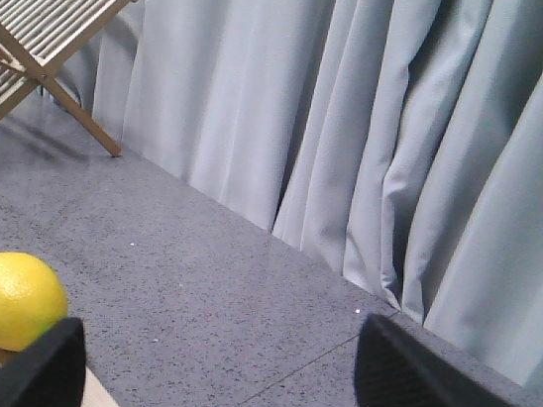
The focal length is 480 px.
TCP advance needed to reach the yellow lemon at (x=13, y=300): 190 millimeters
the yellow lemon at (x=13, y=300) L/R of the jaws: Left
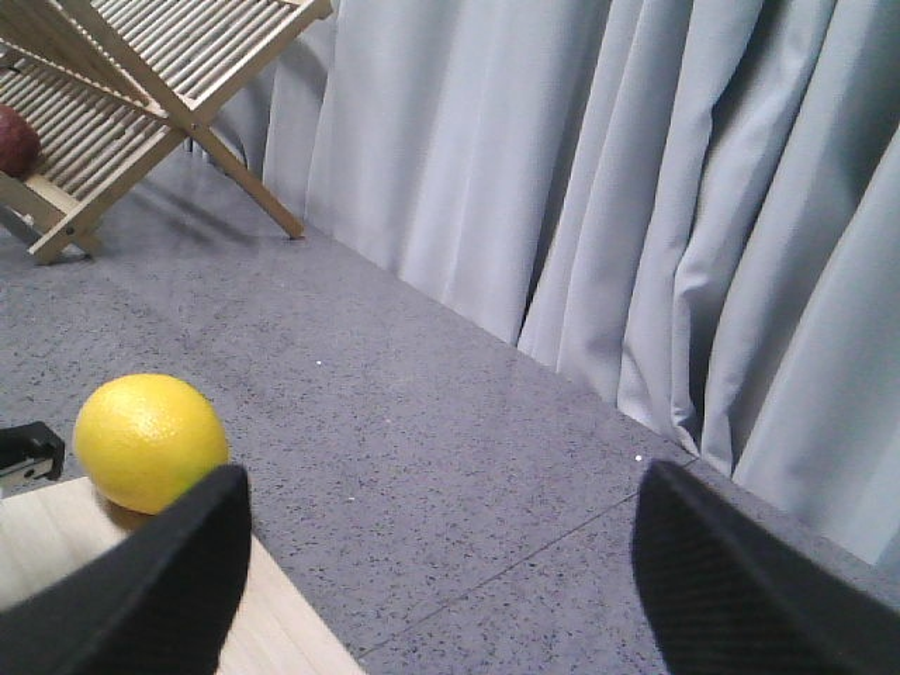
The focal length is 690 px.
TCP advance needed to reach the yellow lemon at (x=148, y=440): 191 millimeters
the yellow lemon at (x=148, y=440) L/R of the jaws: Left
